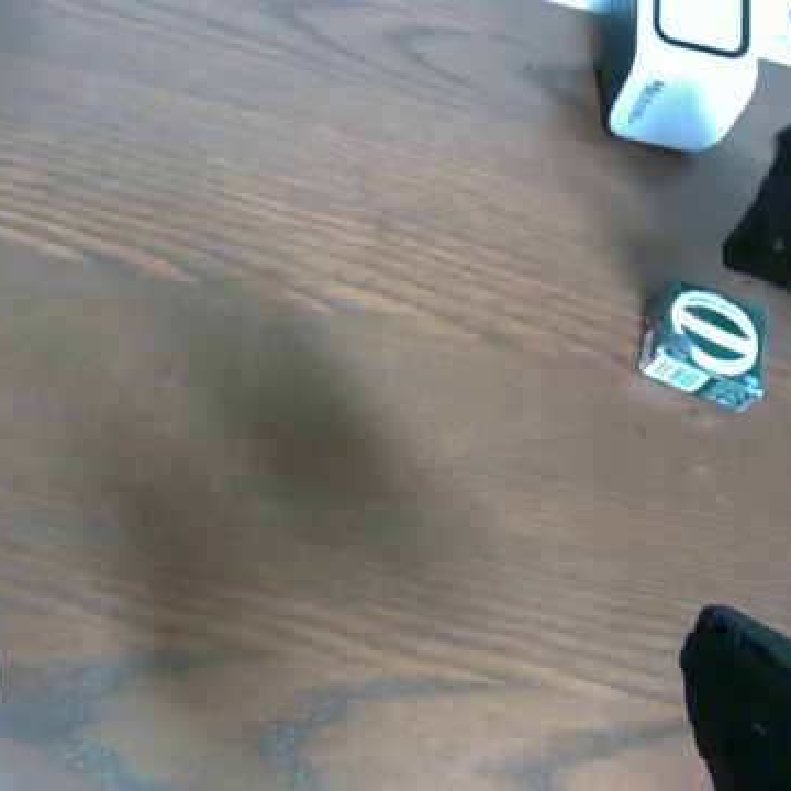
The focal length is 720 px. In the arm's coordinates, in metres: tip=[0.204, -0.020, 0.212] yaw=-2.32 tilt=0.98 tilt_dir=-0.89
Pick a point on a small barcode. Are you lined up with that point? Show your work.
Small barcode: at (673, 372)
Going straight down, the gripper lands at: (219, 741)
Gap right in the image ≈ 0.242 m
Gap up in the image ≈ 0.194 m
Image right, in the arm's axes = (cos(yaw), sin(yaw)) = (cos(-2.32), sin(-2.32)) = (-0.681, -0.732)
Image up, in the arm's axes = (-sin(yaw), cos(yaw)) = (0.732, -0.681)
Move = gap right × image right + gap up × image up = 0.242 × (-0.681, -0.732) + 0.194 × (0.732, -0.681) = (-0.023, -0.309) m
Goal = tip + move = (0.204, -0.020) + (-0.023, -0.309) = (0.181, -0.329) m
Distance to move = √((-0.023)² + (-0.309)²) = 0.310 m
Lined up (within 0.02 m)? 0.310 ≥ 0.02, so no
